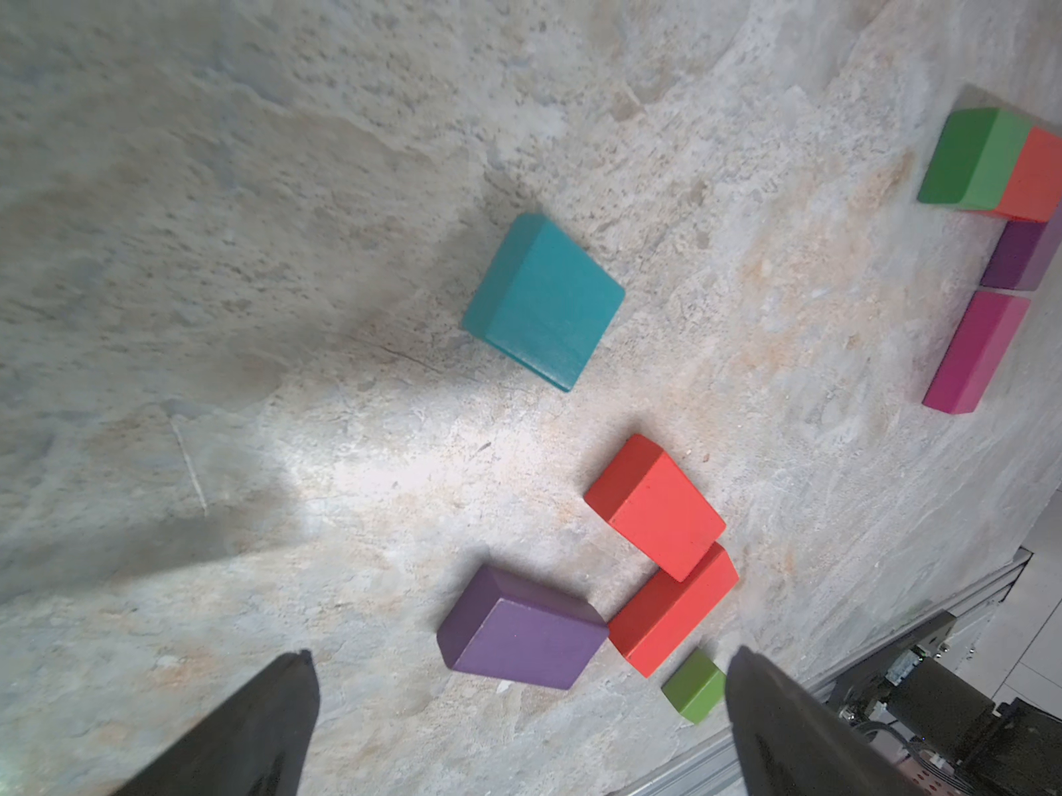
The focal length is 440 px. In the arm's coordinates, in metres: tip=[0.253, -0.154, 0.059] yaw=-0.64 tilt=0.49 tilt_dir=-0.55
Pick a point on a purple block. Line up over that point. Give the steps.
Purple block: at (516, 631)
Going straight down, the gripper lands at: (448, 532)
Error right in the picture: about 0.016 m
Error up in the picture: about -0.033 m
Picture right, in the arm's axes = (cos(yaw), sin(yaw)) = (cos(-0.64), sin(-0.64)) = (0.802, -0.597)
Picture up, in the arm's axes = (-sin(yaw), cos(yaw)) = (0.597, 0.802)
Move = error right * picture right + error up * picture up = 0.016 * (0.802, -0.597) + (-0.033) * (0.597, 0.802) = (-0.007, -0.036) m
New position = tip + move = (0.253, -0.154) + (-0.007, -0.036) = (0.246, -0.190) m
Distance to move = sqrt((-0.007)^2 + (-0.036)^2) = 0.037 m
Lined up already (within 0.02 m)? 0.037 >= 0.02, so no
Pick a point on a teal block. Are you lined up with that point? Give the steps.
Teal block: at (547, 300)
Going straight down, the gripper lands at: (448, 532)
Error right in the picture: about 0.023 m
Error up in the picture: about 0.066 m
Picture right, in the arm's axes = (cos(yaw), sin(yaw)) = (cos(-0.64), sin(-0.64)) = (0.802, -0.597)
Picture up, in the arm's axes = (-sin(yaw), cos(yaw)) = (0.597, 0.802)
Move = error right * picture right + error up * picture up = 0.023 * (0.802, -0.597) + 0.066 * (0.597, 0.802) = (0.058, 0.039) m
New position = tip + move = (0.253, -0.154) + (0.058, 0.039) = (0.311, -0.115) m
Distance to move = sqrt(0.058^2 + 0.039^2) = 0.070 m
Lined up (within 0.02 m)? 0.070 >= 0.02, so no
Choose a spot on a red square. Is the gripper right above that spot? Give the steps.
Red square: at (640, 495)
Going straight down, the gripper lands at: (448, 532)
Error right in the picture: about 0.060 m
Error up in the picture: about 0.003 m
Picture right, in the arm's axes = (cos(yaw), sin(yaw)) = (cos(-0.64), sin(-0.64)) = (0.802, -0.597)
Picture up, in the arm's axes = (-sin(yaw), cos(yaw)) = (0.597, 0.802)
Move = error right * picture right + error up * picture up = 0.060 * (0.802, -0.597) + 0.003 * (0.597, 0.802) = (0.050, -0.033) m
New position = tip + move = (0.253, -0.154) + (0.050, -0.033) = (0.303, -0.187) m
Distance to move = sqrt(0.050^2 + (-0.033)^2) = 0.060 m
Lined up (within 0.02 m)? 0.060 >= 0.02, so no
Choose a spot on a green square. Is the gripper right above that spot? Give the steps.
Green square: at (986, 134)
Going straight down, the gripper lands at: (448, 532)
Error right in the picture: about 0.202 m
Error up in the picture: about 0.105 m
Picture right, in the arm's axes = (cos(yaw), sin(yaw)) = (cos(-0.64), sin(-0.64)) = (0.802, -0.597)
Picture up, in the arm's axes = (-sin(yaw), cos(yaw)) = (0.597, 0.802)
Move = error right * picture right + error up * picture up = 0.202 * (0.802, -0.597) + 0.105 * (0.597, 0.802) = (0.225, -0.036) m
New position = tip + move = (0.253, -0.154) + (0.225, -0.036) = (0.478, -0.190) m
Distance to move = sqrt(0.225^2 + (-0.036)^2) = 0.228 m
Lined up (within 0.02 m)? 0.228 >= 0.02, so no
